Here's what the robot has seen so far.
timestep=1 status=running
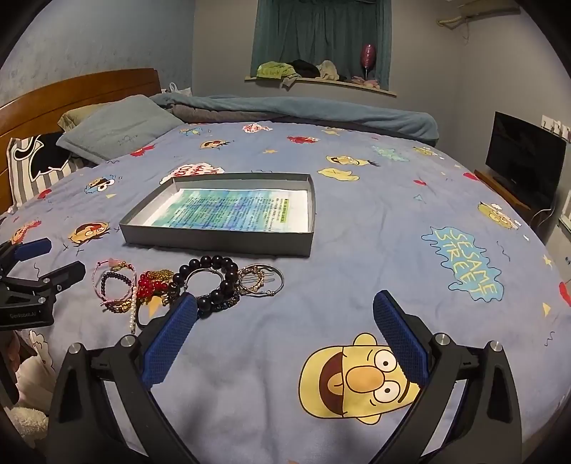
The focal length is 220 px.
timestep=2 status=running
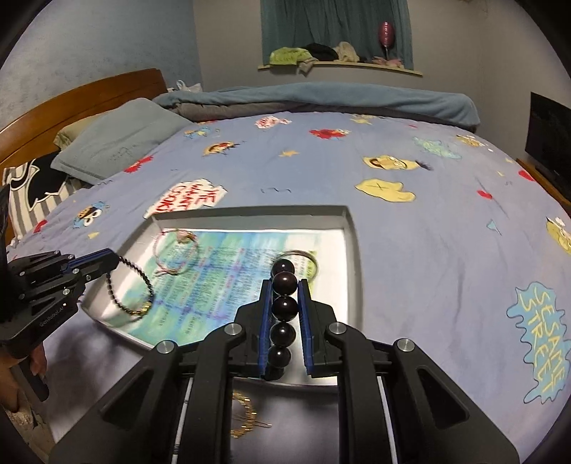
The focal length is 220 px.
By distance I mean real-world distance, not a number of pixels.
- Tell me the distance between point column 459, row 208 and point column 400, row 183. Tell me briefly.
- About 11.7 cm.
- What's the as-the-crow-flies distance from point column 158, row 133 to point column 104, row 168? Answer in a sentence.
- The distance is about 35.0 cm.
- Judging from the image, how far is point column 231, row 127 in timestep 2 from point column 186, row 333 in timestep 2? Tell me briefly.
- Just about 84.5 cm.
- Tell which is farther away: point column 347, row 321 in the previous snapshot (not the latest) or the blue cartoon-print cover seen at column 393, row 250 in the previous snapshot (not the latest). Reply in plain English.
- Farther: the blue cartoon-print cover seen at column 393, row 250 in the previous snapshot (not the latest)
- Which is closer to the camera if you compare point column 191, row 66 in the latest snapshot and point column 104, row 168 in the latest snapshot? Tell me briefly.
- Point column 104, row 168 in the latest snapshot, I think.
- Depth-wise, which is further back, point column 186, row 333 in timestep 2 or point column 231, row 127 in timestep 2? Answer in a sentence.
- Point column 231, row 127 in timestep 2 is more distant.
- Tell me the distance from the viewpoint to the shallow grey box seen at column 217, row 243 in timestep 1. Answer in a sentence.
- It's 26.7 cm away.
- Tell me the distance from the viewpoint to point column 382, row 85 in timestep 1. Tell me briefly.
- Around 176.9 cm.
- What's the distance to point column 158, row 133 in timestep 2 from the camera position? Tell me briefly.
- Close to 82.1 cm.
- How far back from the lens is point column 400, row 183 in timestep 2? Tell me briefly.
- Roughly 34.2 cm.
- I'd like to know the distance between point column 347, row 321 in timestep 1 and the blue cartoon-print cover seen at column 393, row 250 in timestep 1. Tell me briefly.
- About 13.8 cm.
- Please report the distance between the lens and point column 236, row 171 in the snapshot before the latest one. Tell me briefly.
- Approximately 51.8 cm.
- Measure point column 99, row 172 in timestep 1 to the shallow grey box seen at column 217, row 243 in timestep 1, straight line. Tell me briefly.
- Just about 65.6 cm.
